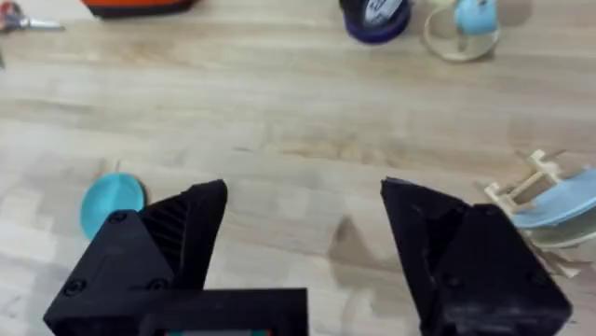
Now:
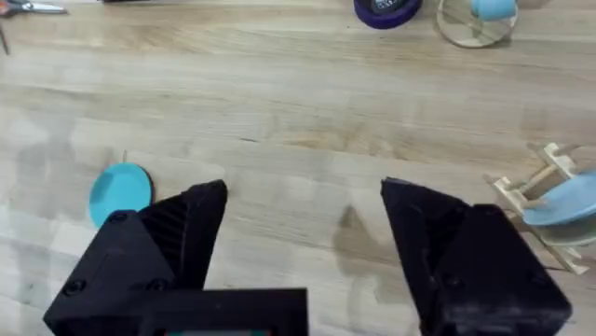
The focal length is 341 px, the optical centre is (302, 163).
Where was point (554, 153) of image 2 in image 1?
[541, 160]
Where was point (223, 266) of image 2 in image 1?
[218, 274]
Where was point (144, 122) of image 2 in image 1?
[139, 133]
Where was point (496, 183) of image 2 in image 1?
[486, 189]
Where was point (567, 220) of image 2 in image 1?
[555, 221]
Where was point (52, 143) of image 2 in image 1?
[44, 154]
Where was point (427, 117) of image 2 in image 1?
[418, 126]
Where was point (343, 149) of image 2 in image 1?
[336, 158]
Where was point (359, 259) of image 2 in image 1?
[354, 266]
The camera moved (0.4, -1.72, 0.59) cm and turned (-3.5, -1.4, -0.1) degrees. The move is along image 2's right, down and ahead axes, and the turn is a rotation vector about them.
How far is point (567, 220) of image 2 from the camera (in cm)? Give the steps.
Same point in image 1: (555, 221)
Lens distortion: small
Without the rotation = (555, 221) rotated by (3.5, 1.4, 0.1) degrees = (566, 201)
Disparity in y = 201 − 220 = -19 px
Pixels from centre = 201 − 163 = 38 px
Depth = (focal length × move down − pixels from centre × move ahead) / disparity = (341 × (-1.72) − 38 × 0.59) / (-19) = (-586.52 − 22.42) / (-19) = -608.94 / (-19) = 32.0 cm
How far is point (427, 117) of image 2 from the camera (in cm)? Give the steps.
Same point in image 1: (418, 126)
Lens distortion: small
Without the rotation = (418, 126) rotated by (3.5, 1.4, 0.1) degrees = (429, 105)
Disparity in y = 105 − 117 = -12 px
Pixels from centre = 105 − 163 = -58 px
Depth = (focal length × move down − pixels from centre × move ahead) / disparity = (341 × (-1.72) − (-58) × 0.59) / (-12) = (-586.52 − (-34.22)) / (-12) = -552.3 / (-12) = 46.0 cm
